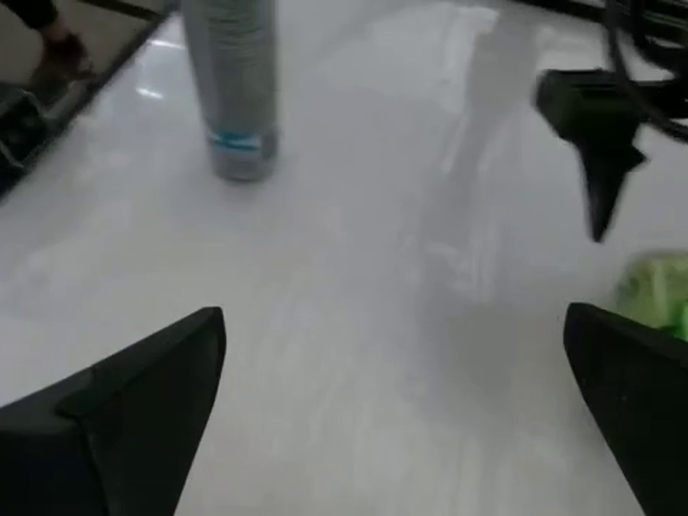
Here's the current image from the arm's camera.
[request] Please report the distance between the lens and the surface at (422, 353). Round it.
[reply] 12in
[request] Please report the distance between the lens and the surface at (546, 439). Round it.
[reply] 11in
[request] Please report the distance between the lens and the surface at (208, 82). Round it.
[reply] 12in
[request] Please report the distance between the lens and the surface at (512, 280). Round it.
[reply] 14in
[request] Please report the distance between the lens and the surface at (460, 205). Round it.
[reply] 15in
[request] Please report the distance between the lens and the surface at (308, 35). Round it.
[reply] 19in
